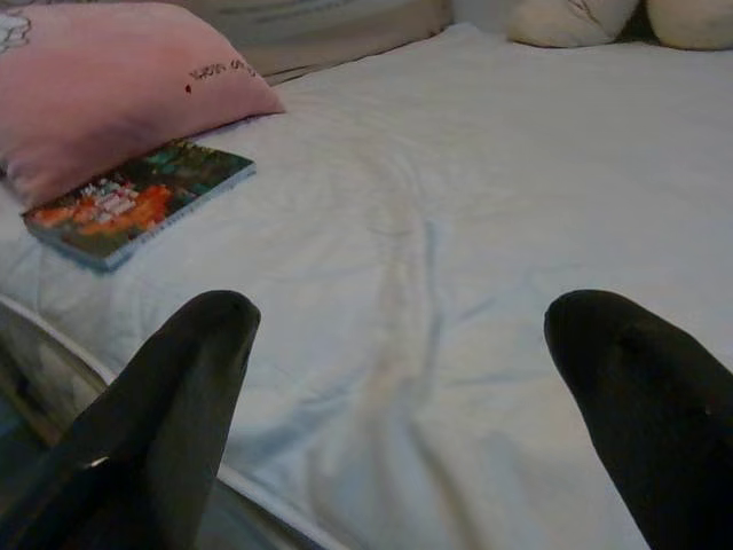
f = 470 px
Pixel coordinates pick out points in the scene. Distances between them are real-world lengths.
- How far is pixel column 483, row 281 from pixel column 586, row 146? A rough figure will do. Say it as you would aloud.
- Three hundred thirteen millimetres.
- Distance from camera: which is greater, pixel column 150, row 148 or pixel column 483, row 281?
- Pixel column 150, row 148.
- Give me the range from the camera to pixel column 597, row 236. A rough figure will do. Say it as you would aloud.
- Three hundred ninety-seven millimetres.
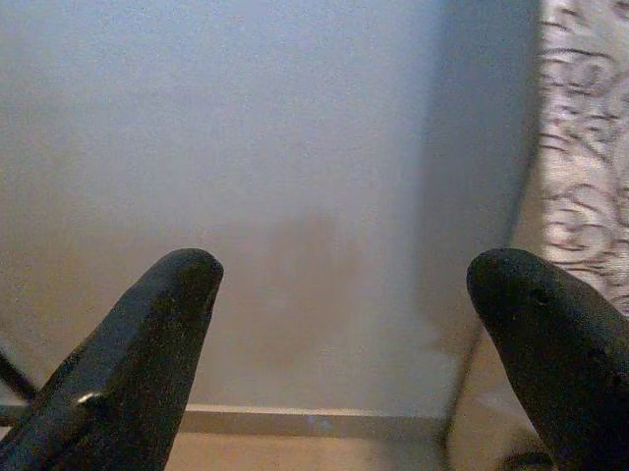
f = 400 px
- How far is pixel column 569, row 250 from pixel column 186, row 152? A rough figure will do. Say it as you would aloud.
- Three hundred five millimetres.
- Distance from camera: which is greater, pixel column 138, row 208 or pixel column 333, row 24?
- Pixel column 138, row 208.
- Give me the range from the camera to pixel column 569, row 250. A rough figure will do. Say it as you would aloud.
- One hundred eighty-eight millimetres.
